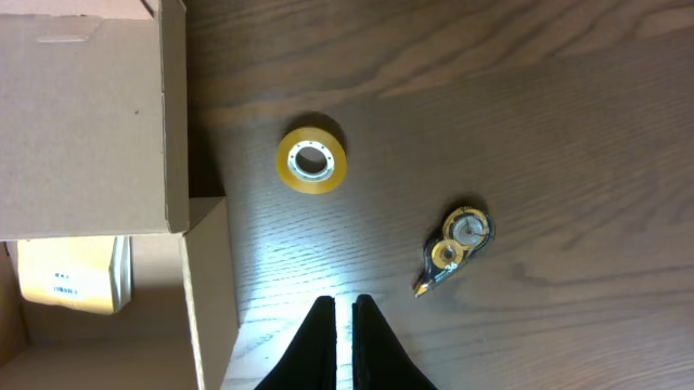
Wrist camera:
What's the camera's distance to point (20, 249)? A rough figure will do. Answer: 11in
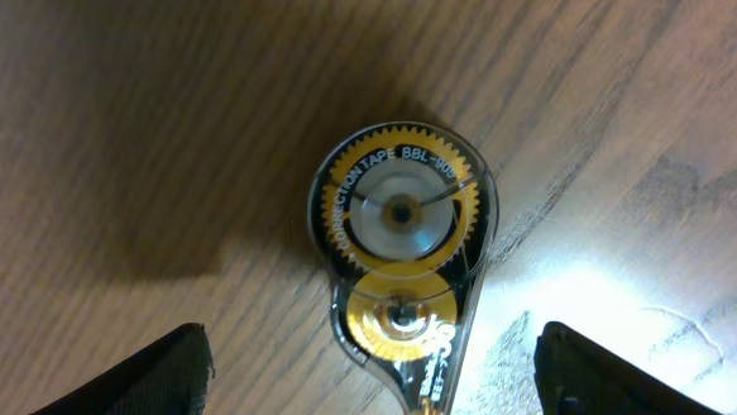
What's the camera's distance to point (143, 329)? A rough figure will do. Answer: 5in
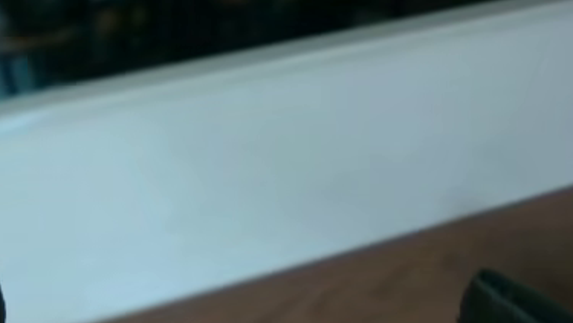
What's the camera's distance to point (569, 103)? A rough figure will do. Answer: 38in
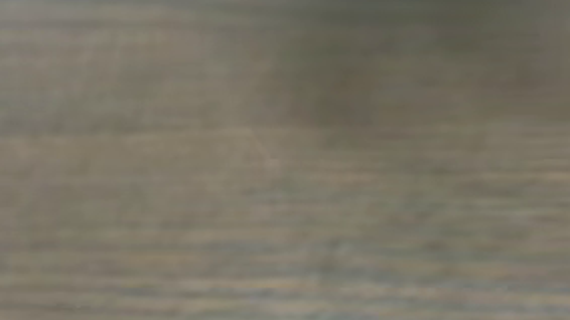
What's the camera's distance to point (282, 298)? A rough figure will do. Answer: 12in
